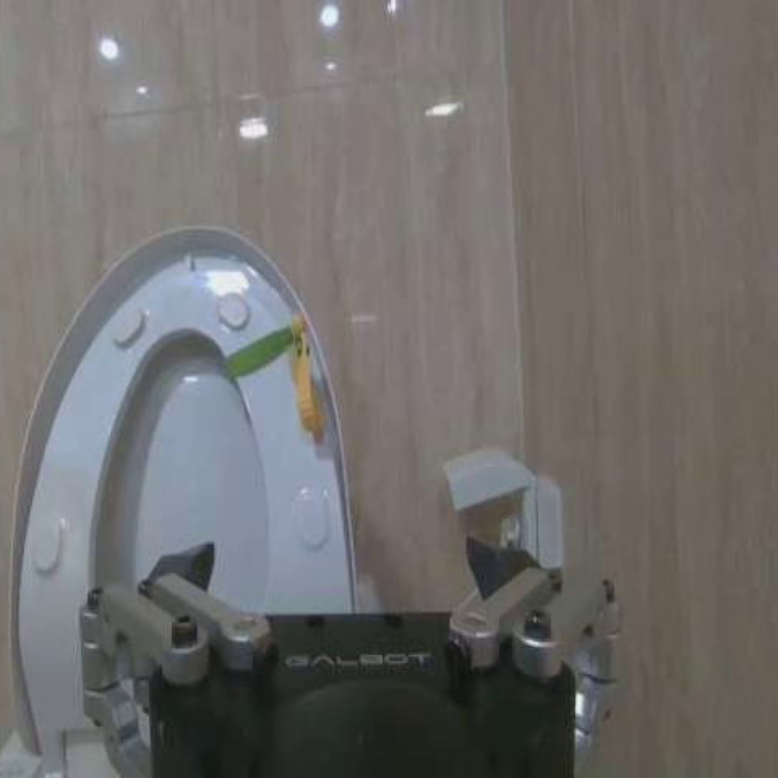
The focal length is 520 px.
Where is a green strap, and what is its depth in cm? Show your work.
Location: (261, 352)
Opposite edges: (228, 371), (292, 335)
Size in pixels = √((292 − 228)² + (371 − 335)²) = 73 px
Real size ≈ 8.1 cm
Distance = focal length × real size / size in pixels = 520 × 8.1 / 73 = 57.7 cm
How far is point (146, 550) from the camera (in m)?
0.63
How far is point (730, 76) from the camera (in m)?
0.38
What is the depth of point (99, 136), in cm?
91.6
